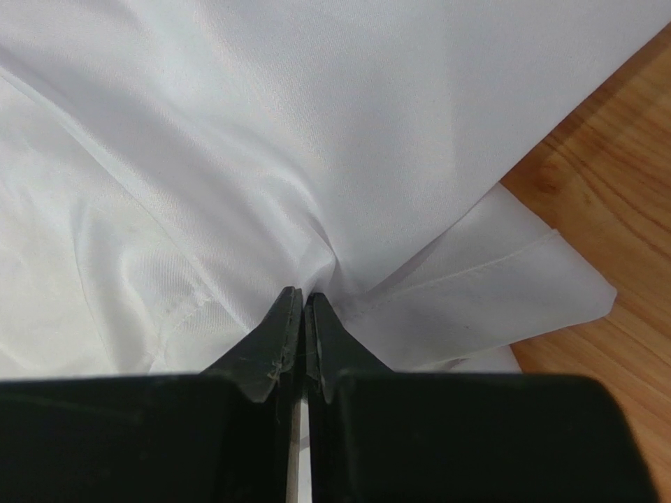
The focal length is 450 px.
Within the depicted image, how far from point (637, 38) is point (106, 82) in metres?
0.166

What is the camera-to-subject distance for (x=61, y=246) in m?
0.204

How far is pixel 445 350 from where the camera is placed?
0.525ft

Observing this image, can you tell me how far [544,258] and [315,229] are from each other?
2.81 inches

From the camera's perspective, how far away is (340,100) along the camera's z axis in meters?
0.137

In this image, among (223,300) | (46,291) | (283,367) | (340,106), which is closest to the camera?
(283,367)

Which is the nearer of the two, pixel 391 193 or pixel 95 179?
pixel 391 193

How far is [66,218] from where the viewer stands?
0.635ft

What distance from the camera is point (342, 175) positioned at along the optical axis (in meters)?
0.144

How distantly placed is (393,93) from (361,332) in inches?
3.28

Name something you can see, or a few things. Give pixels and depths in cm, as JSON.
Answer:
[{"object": "white cloth", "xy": [316, 267], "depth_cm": 15.6}]

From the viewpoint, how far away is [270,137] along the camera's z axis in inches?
5.77

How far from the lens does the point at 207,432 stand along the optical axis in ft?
0.110

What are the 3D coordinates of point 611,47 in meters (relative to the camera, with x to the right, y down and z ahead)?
(0.067, -0.050, 0.113)

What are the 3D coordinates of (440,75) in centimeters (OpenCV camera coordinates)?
(2.9, -4.9, 12.7)

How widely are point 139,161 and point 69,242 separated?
0.218 feet

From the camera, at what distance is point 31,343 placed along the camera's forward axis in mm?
249

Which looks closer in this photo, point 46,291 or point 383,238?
point 383,238
